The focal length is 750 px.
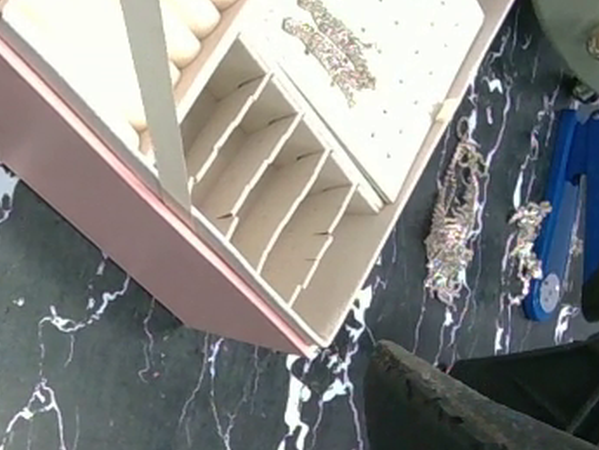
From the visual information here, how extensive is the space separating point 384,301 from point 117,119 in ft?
0.83

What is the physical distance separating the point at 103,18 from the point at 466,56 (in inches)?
7.03

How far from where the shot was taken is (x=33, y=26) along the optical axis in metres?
0.20

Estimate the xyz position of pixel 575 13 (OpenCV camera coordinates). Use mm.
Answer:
(162, -126, 484)

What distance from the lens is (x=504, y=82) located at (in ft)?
1.71

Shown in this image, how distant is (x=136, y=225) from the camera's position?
25.2 centimetres

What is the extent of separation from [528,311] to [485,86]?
0.546 ft

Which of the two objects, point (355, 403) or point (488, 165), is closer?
point (355, 403)

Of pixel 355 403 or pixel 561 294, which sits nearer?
pixel 355 403

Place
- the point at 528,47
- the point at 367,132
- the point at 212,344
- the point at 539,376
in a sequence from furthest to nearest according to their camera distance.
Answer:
the point at 528,47, the point at 539,376, the point at 212,344, the point at 367,132

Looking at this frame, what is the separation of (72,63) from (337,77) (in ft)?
0.35

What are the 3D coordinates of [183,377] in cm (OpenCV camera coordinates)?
(-5.4, 7.0, 34.0)

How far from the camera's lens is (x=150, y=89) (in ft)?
0.57

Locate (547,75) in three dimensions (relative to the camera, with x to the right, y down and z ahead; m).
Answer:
(0.169, -0.103, 0.561)

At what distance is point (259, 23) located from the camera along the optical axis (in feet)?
0.85

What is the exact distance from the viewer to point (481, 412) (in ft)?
0.34

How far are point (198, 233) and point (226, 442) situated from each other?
0.16 meters

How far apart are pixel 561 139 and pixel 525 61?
2.82 inches

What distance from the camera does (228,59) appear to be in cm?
26.2

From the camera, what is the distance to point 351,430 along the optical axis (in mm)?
431

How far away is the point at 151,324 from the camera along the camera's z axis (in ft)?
1.07

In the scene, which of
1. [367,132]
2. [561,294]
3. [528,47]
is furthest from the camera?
[561,294]

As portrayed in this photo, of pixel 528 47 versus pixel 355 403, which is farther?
pixel 528 47
